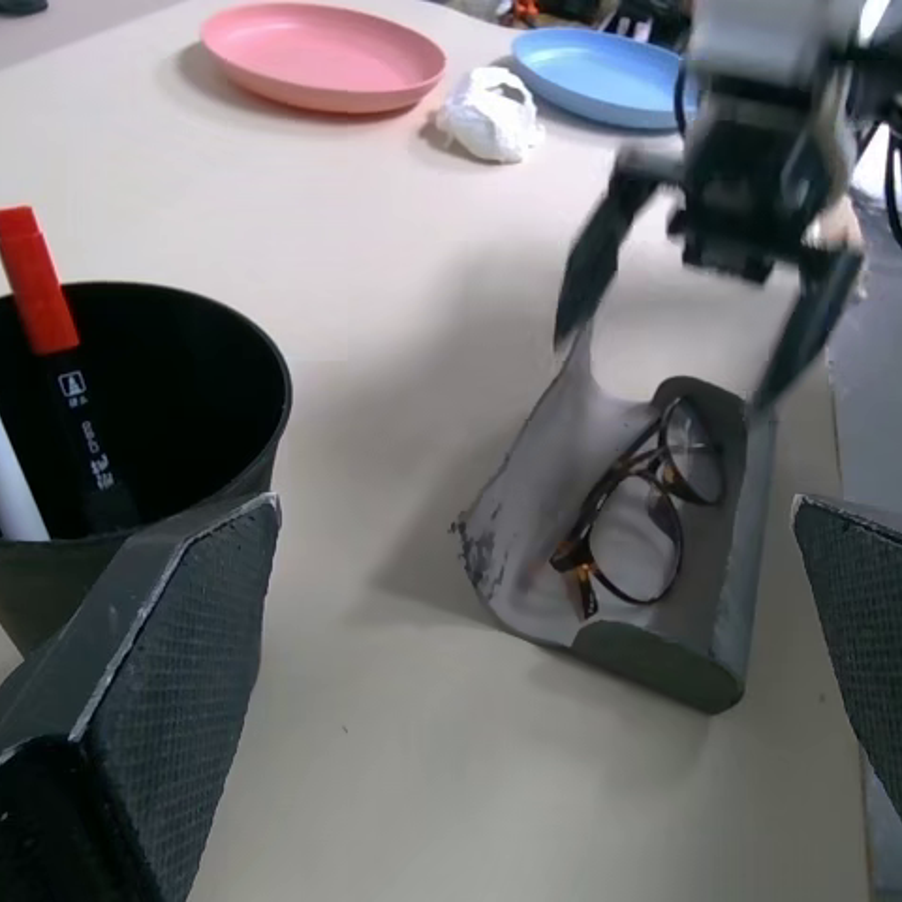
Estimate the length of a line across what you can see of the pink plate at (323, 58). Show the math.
Real span ≈ 18.5 cm
Edges: (203, 38), (438, 77)
Apparent span = sqrt((438 - 203)^2 + (77 - 38)^2) = 238 px
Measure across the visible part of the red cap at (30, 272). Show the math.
Real span ≈ 3.2 cm
Edges: (10, 209), (56, 350)
Apparent span = sqrt((56 - 10)^2 + (350 - 209)^2) = 148 px
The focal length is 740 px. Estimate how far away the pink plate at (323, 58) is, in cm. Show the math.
Depth = focal length * real span / apparent span = 740 * 18.5 / 238 = 57.5 cm
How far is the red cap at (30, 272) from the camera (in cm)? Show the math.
Depth = focal length * real span / apparent span = 740 * 3.2 / 148 = 16.0 cm
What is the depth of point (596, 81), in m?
0.684
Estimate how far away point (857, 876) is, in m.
0.218
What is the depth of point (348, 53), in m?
0.633
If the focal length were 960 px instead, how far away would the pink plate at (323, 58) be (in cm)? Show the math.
Depth = focal length * real span / apparent span = 960 * 18.5 / 238 = 74.6 cm
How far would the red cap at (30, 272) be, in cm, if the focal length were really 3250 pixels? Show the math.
Depth = focal length * real span / apparent span = 3250 * 3.2 / 148 = 70.3 cm
